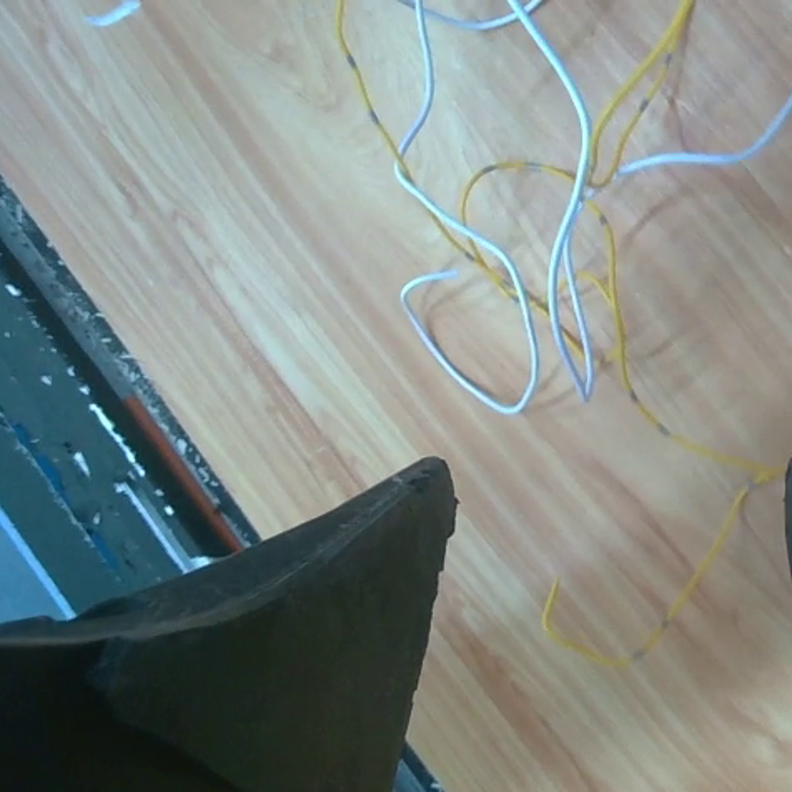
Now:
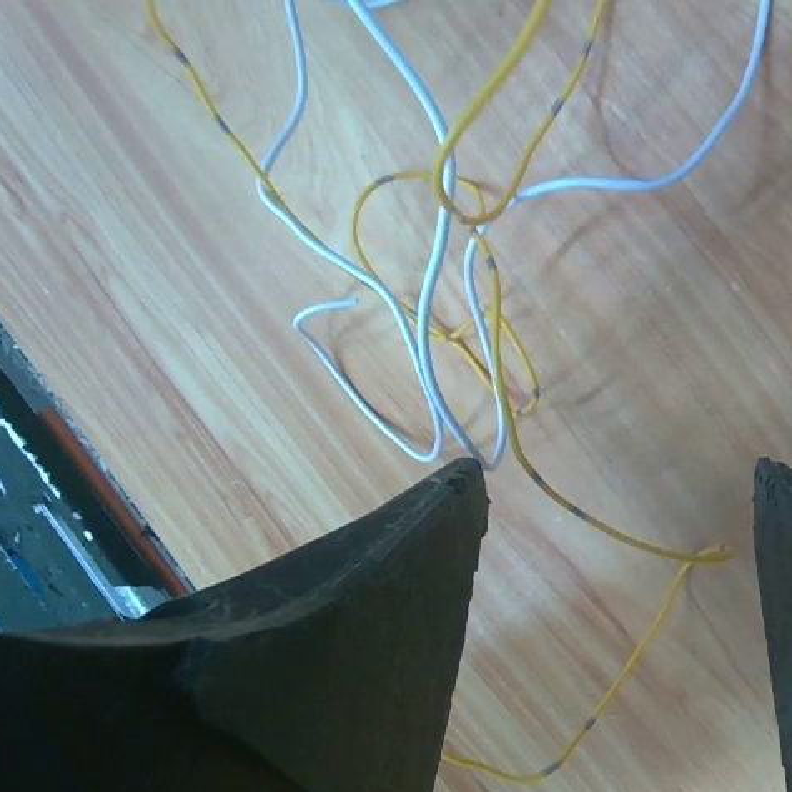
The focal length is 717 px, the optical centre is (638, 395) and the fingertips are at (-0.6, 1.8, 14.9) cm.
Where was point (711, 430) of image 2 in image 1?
[765, 373]
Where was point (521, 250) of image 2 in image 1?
[603, 227]
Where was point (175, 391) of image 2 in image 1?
[269, 368]
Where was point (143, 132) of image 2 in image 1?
[261, 138]
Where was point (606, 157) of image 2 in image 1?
[680, 147]
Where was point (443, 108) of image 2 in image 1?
[539, 113]
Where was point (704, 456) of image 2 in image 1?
[759, 397]
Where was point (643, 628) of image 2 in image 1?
[700, 554]
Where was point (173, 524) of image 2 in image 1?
[255, 493]
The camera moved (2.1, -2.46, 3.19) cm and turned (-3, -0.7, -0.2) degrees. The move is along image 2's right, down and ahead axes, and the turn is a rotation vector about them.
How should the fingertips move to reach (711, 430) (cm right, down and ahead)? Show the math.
In image 1: (765, 373)
Lens distortion: small
Without the rotation = (765, 373) rotated by (3, 0.7, 0.2) degrees = (775, 336)
Disparity in y = 336 - 430 = -94 px
Pixels from centre = 336 - 395 = -59 px
Depth = (focal length · move down - pixels from centre · move ahead) / disparity = (717 · (-2.46) - (-59) · 3.19) / (-94) = (-1763.82 - (-188.21)) / (-94) = -1575.61 / (-94) = 16.8 cm
Right of the camera = (x - centre x) · depth / focal length = (711 - 638) · 16.8 / 717 = 1.7 cm
Down from the camera = (y - centre y) · depth / focal length = (430 - 395) · 16.8 / 717 = 0.8 cm
Offset = (right, down, depth) - fingertips = (1.7, 0.8, 16.8) - (-0.6, 1.8, 14.9) = (2.3, -1.0, 1.9) cm
Between the fingers? no
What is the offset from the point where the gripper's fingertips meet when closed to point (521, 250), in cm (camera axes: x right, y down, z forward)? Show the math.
In image 1: (603, 227)
Lens distortion: small
Without the rotation = (603, 227) rotated by (3, 0.7, 0.2) degrees = (612, 187)
Disparity in x = 612 - 521 = 91 px
Pixels from centre = 612 - 638 = -26 px
Depth = (focal length · move right - pixels from centre · move ahead) / disparity = (717 · 2.1 - (-26) · 3.19) / 91 = (1505.7 - (-82.94)) / 91 = 1588.64 / 91 = 17.5 cm
Right of the camera = (x - centre x) · depth / focal length = (521 - 638) · 17.5 / 717 = -2.9 cm
Down from the camera = (y - centre y) · depth / focal length = (250 - 395) · 17.5 / 717 = -3.5 cm
Offset = (right, down, depth) - fingertips = (-2.9, -3.5, 17.5) - (-0.6, 1.8, 14.9) = (-2.3, -5.3, 2.6) cm
Between the fingers? no
